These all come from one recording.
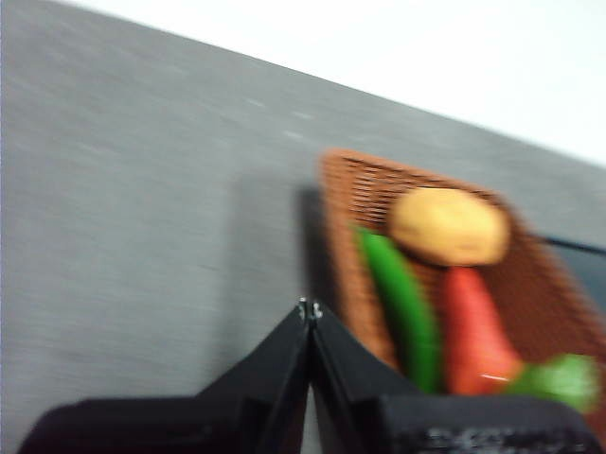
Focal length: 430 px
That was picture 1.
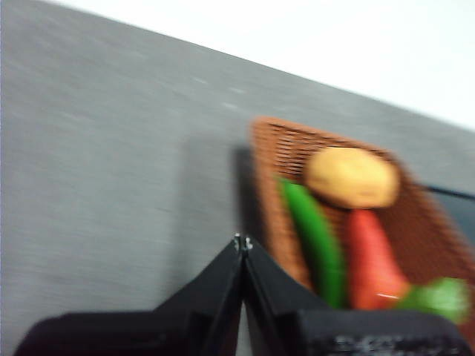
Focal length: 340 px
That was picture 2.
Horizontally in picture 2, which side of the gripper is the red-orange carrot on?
right
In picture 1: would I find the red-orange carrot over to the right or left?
right
